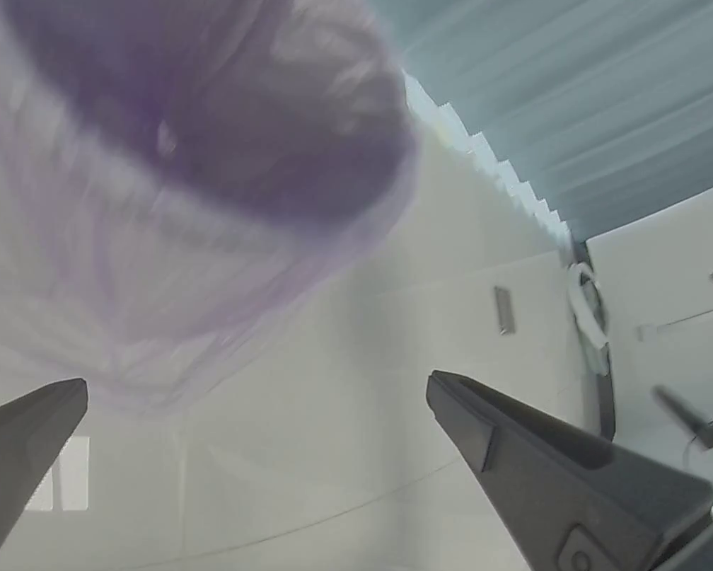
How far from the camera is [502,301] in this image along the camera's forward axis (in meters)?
1.006

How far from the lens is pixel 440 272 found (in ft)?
2.468

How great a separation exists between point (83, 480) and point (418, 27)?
0.821 m

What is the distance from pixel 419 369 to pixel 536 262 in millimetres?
989

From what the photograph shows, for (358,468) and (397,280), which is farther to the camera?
(397,280)

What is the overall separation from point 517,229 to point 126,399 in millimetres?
1297

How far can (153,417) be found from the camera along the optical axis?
0.934 feet

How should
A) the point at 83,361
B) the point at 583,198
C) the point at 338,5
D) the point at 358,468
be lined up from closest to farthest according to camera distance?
the point at 338,5, the point at 83,361, the point at 358,468, the point at 583,198

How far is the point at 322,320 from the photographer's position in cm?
47.2

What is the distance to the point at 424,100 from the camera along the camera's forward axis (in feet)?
2.686

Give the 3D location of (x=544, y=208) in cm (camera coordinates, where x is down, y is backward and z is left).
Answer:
(-28.9, -151.2, -80.5)

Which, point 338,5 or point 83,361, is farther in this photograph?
point 83,361

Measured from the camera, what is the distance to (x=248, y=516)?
341mm

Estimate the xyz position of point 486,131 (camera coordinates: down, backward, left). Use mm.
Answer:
(-412, -984, -384)

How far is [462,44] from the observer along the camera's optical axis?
0.699 m

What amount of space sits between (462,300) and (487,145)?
1.775ft

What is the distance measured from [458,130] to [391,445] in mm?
799

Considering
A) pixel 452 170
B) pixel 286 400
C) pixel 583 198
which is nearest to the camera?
pixel 286 400

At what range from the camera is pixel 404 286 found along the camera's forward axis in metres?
0.641

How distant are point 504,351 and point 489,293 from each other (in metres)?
0.154

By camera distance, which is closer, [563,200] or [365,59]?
[365,59]

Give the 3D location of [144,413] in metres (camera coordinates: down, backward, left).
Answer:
(0.119, -0.279, 0.172)

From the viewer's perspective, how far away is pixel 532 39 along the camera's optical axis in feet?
2.136
